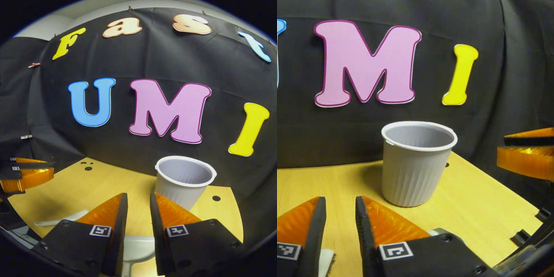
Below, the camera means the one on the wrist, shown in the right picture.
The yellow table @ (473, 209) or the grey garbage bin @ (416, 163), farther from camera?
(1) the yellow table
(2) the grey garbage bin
(1) the yellow table
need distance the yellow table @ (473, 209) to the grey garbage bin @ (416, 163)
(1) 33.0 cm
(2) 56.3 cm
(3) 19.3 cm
(1) 33.0 cm
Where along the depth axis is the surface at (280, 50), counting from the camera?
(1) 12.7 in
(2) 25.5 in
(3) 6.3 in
(1) 12.7 in
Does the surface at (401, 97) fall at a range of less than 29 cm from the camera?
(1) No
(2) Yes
(1) No
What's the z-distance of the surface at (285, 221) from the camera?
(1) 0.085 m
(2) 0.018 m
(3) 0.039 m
(1) 0.085 m
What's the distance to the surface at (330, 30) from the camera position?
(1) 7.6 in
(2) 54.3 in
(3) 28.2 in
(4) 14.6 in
(4) 14.6 in
